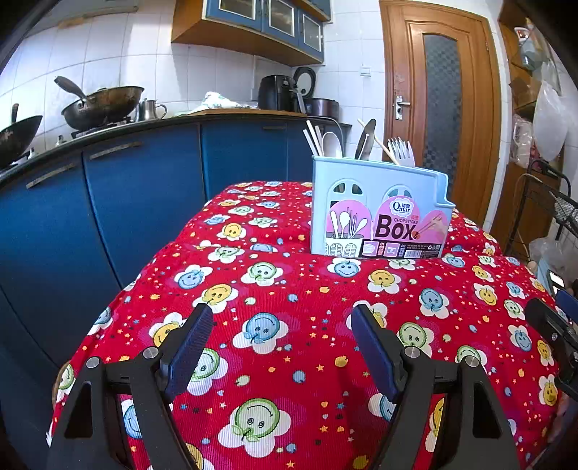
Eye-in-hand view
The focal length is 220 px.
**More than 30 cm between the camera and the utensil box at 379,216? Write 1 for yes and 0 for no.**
0

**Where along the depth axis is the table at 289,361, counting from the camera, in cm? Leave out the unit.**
13.8

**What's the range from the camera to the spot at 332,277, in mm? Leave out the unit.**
216

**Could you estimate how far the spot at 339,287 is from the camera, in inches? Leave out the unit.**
7.9

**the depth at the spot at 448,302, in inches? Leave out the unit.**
6.8

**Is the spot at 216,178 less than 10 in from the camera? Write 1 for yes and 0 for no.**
0

